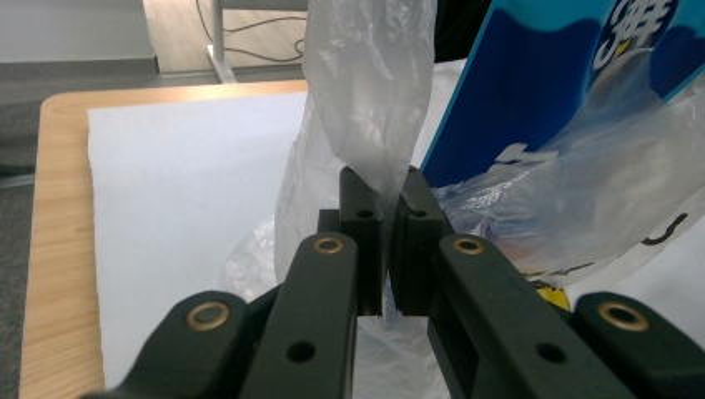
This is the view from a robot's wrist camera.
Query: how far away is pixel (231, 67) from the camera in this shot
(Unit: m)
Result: around 1.718 m
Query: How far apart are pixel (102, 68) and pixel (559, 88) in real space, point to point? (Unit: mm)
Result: around 1749 mm
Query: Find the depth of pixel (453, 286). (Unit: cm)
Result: around 6.9 cm
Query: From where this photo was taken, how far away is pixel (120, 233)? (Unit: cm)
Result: around 26.2 cm
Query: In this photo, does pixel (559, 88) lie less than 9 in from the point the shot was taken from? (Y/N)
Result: Y
